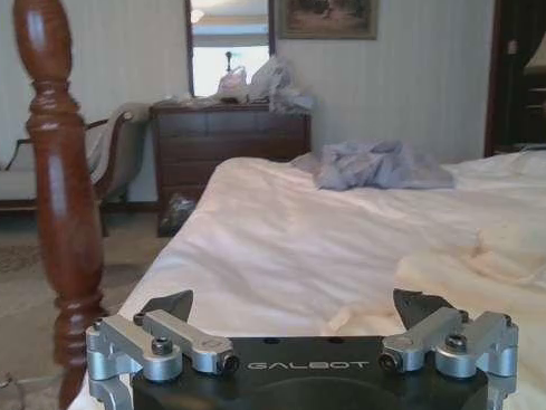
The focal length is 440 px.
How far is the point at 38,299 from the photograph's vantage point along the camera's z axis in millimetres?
2035

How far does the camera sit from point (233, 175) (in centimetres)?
145.1

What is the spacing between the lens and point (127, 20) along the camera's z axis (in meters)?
3.474

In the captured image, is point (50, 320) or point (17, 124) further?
point (17, 124)

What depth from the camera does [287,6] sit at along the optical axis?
3.502m

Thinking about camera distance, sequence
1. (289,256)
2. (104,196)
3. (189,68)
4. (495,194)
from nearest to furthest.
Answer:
(289,256)
(495,194)
(104,196)
(189,68)

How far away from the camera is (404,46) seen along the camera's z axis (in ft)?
11.880

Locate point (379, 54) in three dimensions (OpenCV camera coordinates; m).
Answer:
(0.881, -1.252, 3.624)

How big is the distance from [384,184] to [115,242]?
2173 mm

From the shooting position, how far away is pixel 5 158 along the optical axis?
3.632m

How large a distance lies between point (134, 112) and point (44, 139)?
2.429 meters

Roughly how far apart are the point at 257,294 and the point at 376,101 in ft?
11.286

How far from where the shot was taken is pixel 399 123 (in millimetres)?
3752

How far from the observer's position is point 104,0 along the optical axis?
343.8cm

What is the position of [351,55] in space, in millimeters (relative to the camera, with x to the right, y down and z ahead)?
(648, -1239, 3615)

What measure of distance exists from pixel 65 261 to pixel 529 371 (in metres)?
0.648

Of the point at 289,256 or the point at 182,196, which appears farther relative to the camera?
the point at 182,196
